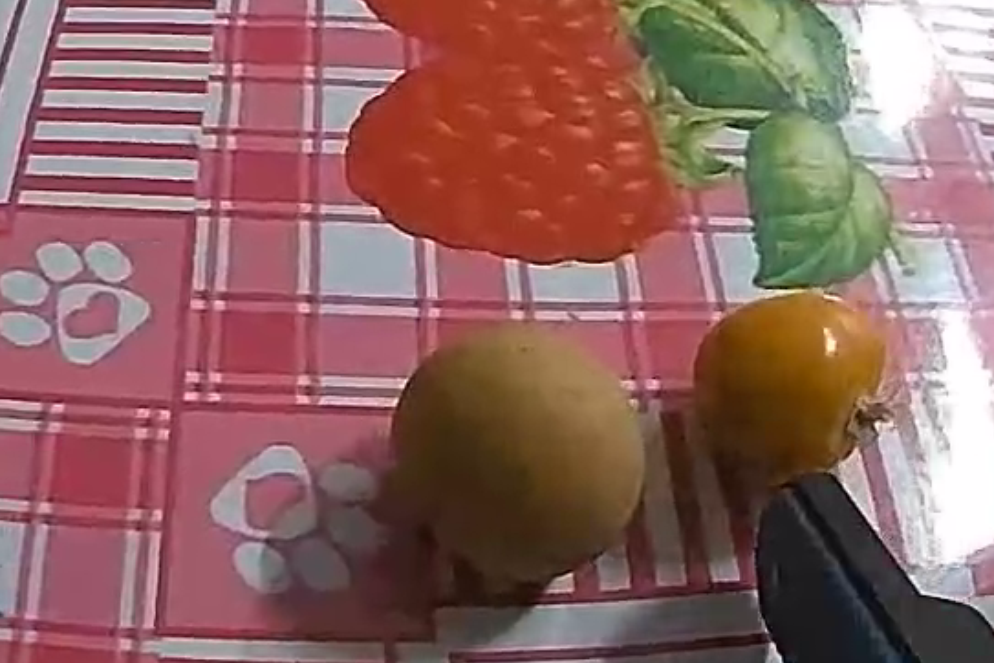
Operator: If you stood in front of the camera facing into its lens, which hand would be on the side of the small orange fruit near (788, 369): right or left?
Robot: Left.
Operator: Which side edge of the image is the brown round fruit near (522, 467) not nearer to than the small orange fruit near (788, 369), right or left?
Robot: Right.
